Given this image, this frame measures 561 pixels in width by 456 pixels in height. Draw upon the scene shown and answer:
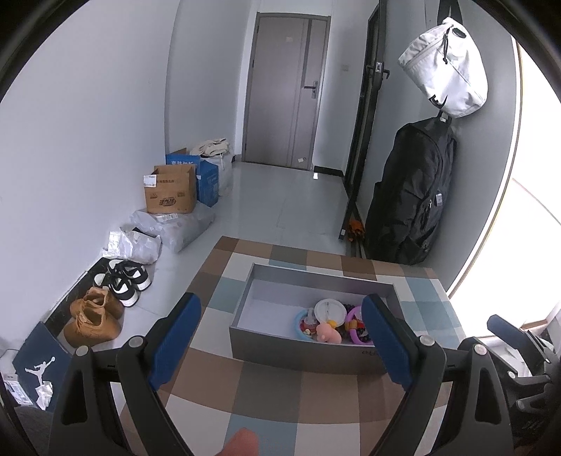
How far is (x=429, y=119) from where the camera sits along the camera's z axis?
426 mm

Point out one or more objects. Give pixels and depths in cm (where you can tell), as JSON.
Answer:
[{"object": "white bag", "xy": [447, 66]}, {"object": "black backpack", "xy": [412, 193], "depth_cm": 44.5}, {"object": "checkered tablecloth", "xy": [266, 396], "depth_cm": 16.9}, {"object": "closed door", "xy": [284, 91], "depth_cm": 196.4}, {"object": "grey open box", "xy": [301, 345], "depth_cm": 17.0}]

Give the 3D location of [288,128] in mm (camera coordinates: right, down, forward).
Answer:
(93, -1241, 2196)

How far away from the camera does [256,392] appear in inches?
6.75

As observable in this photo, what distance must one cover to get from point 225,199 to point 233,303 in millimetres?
1361

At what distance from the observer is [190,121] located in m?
1.30

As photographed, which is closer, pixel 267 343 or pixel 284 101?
pixel 267 343

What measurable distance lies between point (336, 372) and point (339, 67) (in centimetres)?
255.1

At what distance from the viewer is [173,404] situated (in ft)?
0.46

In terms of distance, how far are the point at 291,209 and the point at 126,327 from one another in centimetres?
122.6

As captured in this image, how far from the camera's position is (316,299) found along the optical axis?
0.867ft

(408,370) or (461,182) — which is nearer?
(408,370)

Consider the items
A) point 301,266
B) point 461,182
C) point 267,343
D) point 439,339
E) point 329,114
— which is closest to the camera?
point 267,343

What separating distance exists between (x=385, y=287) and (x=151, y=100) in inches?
49.50

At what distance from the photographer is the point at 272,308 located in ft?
0.88

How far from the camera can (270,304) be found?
271mm

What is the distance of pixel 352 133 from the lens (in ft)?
6.85

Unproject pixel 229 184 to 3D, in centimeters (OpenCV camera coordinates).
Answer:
(-41.3, -44.8, 171.0)
